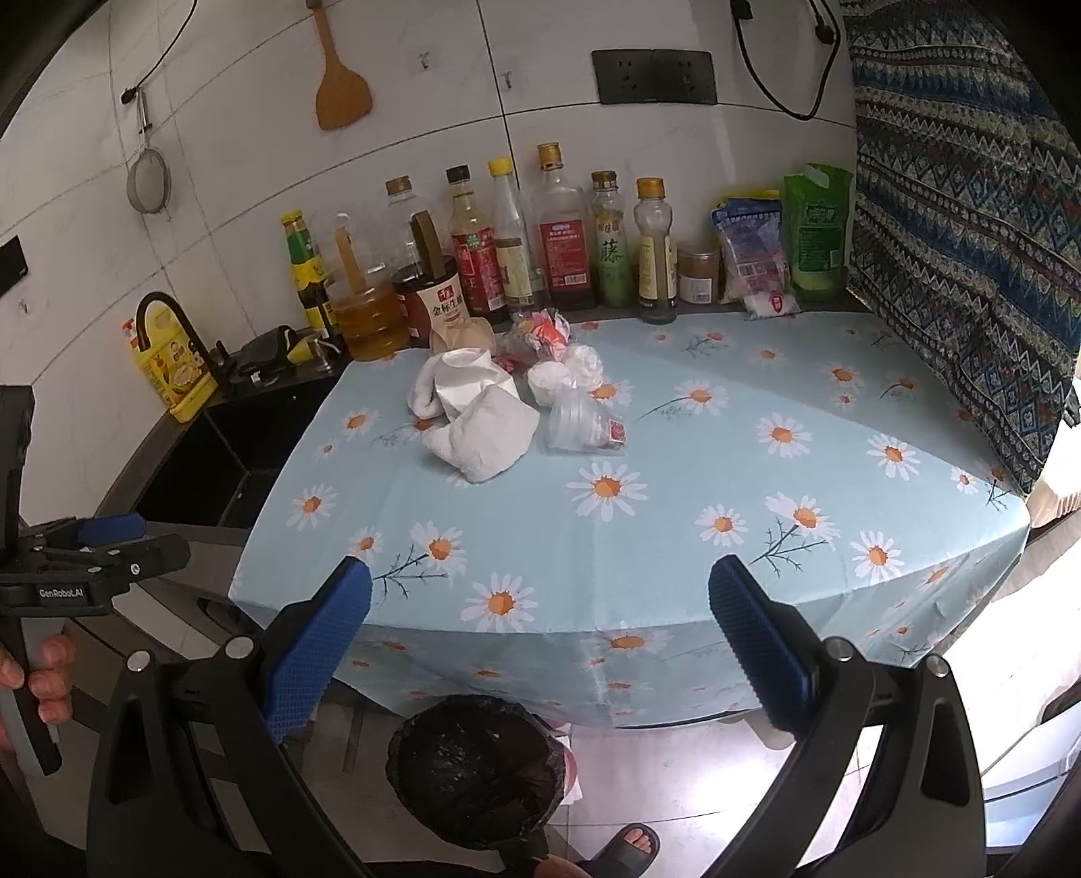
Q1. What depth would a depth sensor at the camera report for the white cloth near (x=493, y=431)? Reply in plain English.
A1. From where the picture was taken, the white cloth near (x=493, y=431) is about 363 mm away.

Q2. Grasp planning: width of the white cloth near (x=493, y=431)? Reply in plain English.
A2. The white cloth near (x=493, y=431) is roughly 88 mm across.

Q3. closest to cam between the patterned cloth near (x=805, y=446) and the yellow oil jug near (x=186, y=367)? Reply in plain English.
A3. Of the patterned cloth near (x=805, y=446) and the yellow oil jug near (x=186, y=367), nearest the camera position is the patterned cloth.

